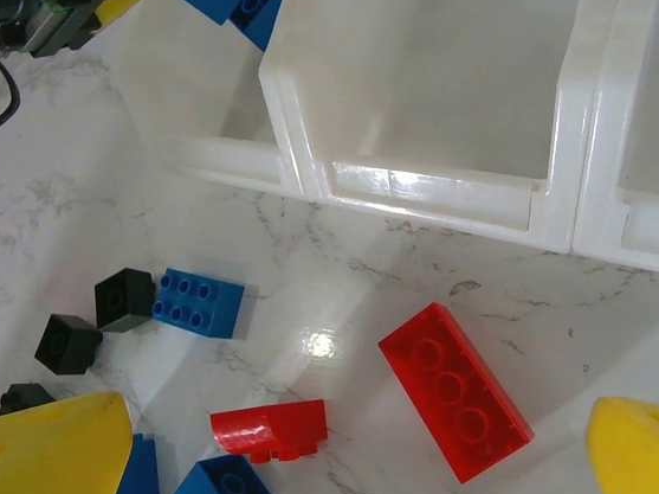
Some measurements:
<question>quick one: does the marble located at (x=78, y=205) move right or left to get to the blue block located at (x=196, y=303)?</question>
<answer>right</answer>
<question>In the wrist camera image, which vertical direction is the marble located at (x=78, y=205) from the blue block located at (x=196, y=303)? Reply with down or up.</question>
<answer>up</answer>
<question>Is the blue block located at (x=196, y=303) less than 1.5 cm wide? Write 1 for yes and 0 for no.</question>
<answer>0</answer>
